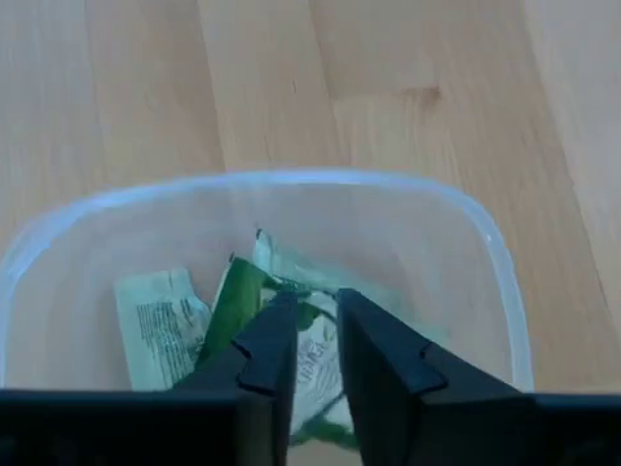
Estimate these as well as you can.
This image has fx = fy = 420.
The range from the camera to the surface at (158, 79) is 17.2 centimeters.
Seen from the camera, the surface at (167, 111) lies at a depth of 17.0 centimeters.
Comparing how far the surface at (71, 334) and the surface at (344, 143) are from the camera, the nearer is the surface at (71, 334).
